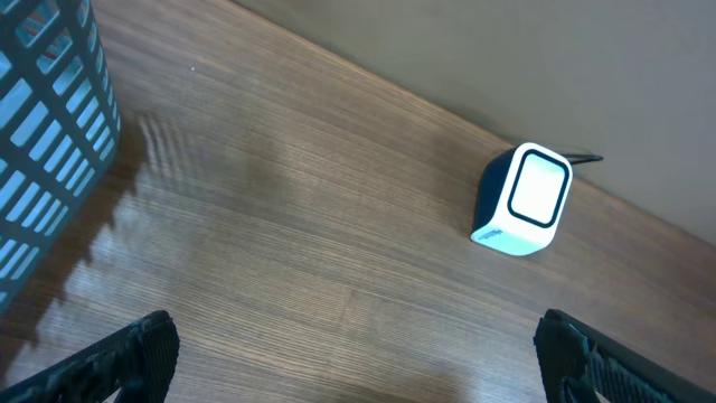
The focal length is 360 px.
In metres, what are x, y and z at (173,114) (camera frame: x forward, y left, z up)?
(0.390, 0.199, 0.094)

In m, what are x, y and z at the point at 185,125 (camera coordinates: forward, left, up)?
(0.391, 0.188, 0.083)

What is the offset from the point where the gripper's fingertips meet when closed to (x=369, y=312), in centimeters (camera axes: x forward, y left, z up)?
(30.5, -1.3, -8.8)

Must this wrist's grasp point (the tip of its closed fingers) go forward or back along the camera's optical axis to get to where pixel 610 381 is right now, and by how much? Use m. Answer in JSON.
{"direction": "back", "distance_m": 0.026}

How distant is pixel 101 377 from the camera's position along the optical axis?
69 mm

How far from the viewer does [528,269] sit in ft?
1.605

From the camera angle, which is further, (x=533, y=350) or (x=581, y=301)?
(x=581, y=301)

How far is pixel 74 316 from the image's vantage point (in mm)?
313

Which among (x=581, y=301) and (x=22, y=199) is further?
(x=581, y=301)

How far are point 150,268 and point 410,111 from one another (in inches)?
14.21

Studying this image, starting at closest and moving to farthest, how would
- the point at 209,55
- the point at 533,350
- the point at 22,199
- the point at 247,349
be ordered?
the point at 22,199
the point at 247,349
the point at 209,55
the point at 533,350

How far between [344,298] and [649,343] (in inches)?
18.55

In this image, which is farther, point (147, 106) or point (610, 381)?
point (147, 106)

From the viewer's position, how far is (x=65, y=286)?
1.039ft

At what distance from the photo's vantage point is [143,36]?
40.3 cm

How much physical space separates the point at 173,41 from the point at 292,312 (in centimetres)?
33.3

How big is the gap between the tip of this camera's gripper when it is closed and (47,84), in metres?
0.228

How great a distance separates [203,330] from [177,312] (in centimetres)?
2.9

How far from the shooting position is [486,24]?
0.388 m

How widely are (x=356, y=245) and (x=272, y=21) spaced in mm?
305

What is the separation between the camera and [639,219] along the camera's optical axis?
1.936ft

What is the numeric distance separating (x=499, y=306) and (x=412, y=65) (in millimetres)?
327

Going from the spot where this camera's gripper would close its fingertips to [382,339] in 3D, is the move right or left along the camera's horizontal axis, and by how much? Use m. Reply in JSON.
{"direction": "right", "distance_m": 0.027}

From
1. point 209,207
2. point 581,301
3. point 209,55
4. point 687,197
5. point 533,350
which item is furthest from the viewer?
point 687,197

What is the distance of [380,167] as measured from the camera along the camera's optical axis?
45.7 cm

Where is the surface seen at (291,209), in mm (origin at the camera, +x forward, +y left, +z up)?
(404, 75, -8)

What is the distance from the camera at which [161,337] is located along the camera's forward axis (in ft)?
0.290
